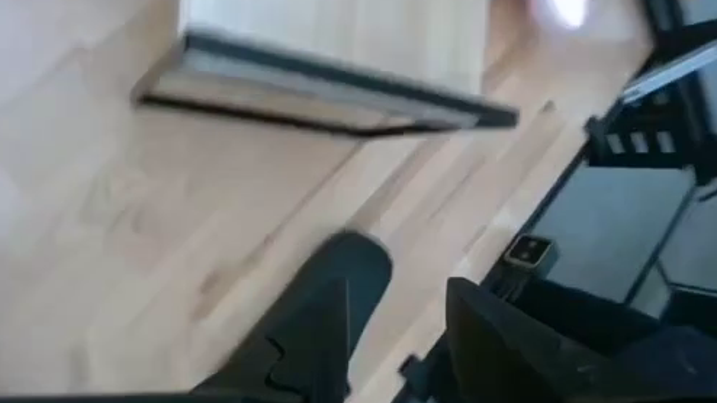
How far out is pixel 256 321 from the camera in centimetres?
40.3

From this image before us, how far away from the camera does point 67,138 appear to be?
1.046ft

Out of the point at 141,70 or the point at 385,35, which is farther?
the point at 141,70

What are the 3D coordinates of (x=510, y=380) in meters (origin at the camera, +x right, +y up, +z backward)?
(0.024, -0.028, -0.072)

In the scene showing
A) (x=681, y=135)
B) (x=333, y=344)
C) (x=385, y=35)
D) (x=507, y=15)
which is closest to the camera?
(x=333, y=344)

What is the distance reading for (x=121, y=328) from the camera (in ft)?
1.13

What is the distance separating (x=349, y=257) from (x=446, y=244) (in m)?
0.14

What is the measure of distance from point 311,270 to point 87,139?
0.653ft

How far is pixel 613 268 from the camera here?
2337mm

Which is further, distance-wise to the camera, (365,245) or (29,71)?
(365,245)

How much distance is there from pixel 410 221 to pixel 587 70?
0.35 meters

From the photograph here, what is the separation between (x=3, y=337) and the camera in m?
0.31

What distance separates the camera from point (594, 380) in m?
0.06

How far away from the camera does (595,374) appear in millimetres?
62

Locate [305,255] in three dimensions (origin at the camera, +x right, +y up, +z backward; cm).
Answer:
(-4.8, -5.0, -42.5)

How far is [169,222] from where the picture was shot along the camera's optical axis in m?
0.36

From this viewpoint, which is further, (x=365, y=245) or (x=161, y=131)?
(x=365, y=245)

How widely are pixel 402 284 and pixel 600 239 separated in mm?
2083

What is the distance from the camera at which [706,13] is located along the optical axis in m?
0.74

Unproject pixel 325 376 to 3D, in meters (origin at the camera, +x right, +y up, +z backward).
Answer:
(-0.005, -0.026, -0.070)

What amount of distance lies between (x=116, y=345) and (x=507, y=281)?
15.98 inches

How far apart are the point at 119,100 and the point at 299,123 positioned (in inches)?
5.54

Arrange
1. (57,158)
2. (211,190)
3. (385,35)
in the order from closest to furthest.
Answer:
(385,35)
(57,158)
(211,190)
